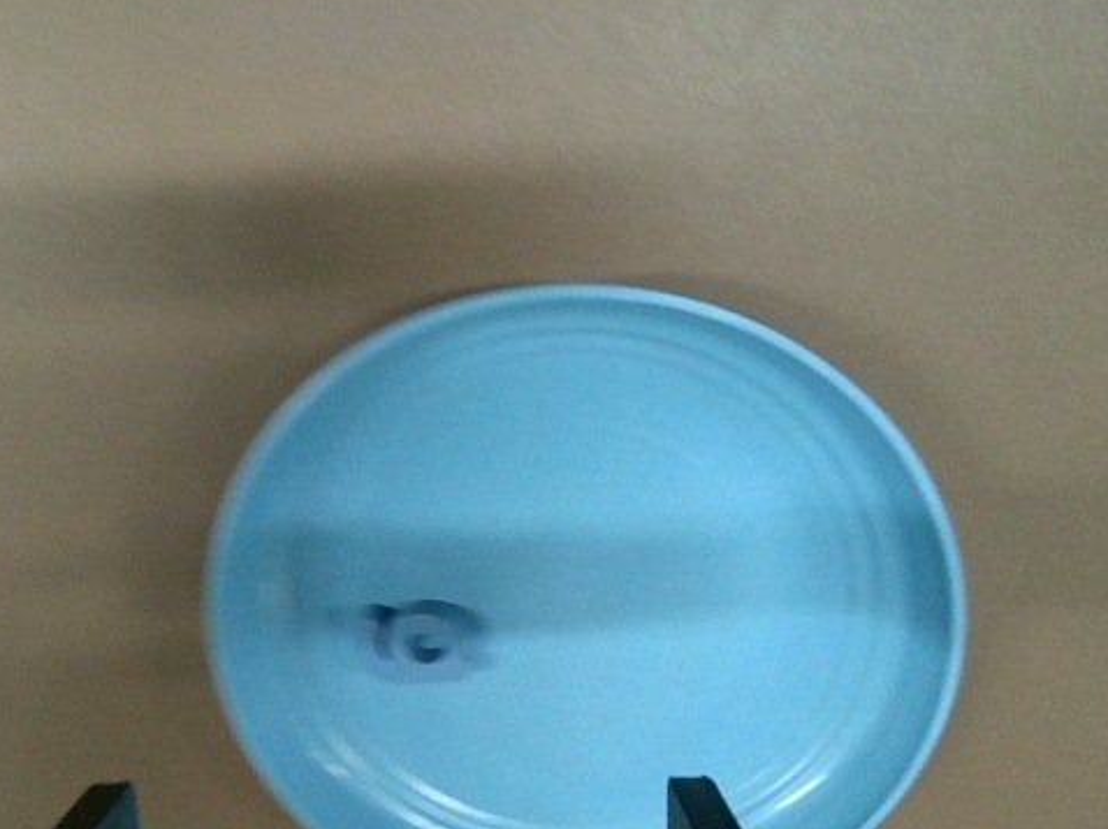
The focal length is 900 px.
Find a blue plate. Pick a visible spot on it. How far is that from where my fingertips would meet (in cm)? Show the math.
Where the fingertips would meet: at (404, 790), depth ≈ 16.4 cm
Blue plate: at (569, 547), depth ≈ 25.0 cm
Ahead = object depth − fingertip depth = 25.0 − 16.4 = 8.6 cm
Right of the fingertips ≈ 4.0 cm
Down from the fingertips ≈ -3.7 cm
Total distance = √(ahead² + right² + down²) = √(8.6² + 4.0² + (-3.7)²) = 10.2 cm
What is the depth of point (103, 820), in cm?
13.3
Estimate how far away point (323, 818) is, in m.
0.27
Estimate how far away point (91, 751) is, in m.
0.30
